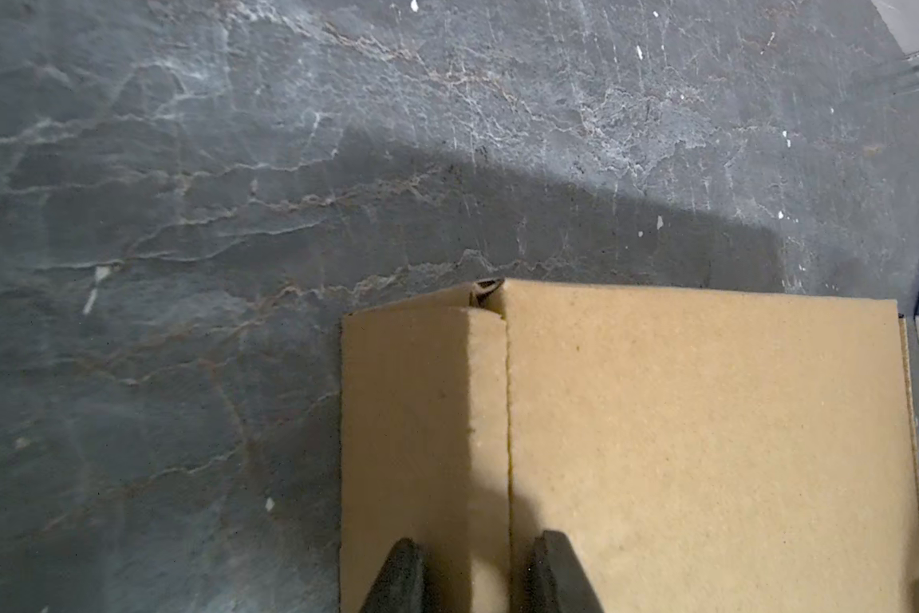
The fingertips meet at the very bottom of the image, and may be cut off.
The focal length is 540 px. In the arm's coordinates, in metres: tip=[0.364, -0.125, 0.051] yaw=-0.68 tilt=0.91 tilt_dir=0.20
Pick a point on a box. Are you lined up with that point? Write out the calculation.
Box: at (695, 428)
Where the gripper would land, going straight down: (474, 579)
Gap right in the picture ≈ 0.063 m
Gap up in the picture ≈ 0.020 m
Picture right, in the arm's axes = (cos(yaw), sin(yaw)) = (cos(-0.68), sin(-0.68)) = (0.778, -0.629)
Picture up, in the arm's axes = (-sin(yaw), cos(yaw)) = (0.629, 0.778)
Move = gap right × picture right + gap up × picture up = 0.063 × (0.778, -0.629) + 0.020 × (0.629, 0.778) = (0.062, -0.024) m
Goal = tip + move = (0.364, -0.125) + (0.062, -0.024) = (0.426, -0.149) m
Distance to move = √(0.062² + (-0.024)²) = 0.066 m
Lined up (within 0.02 m)? 0.066 ≥ 0.02, so no
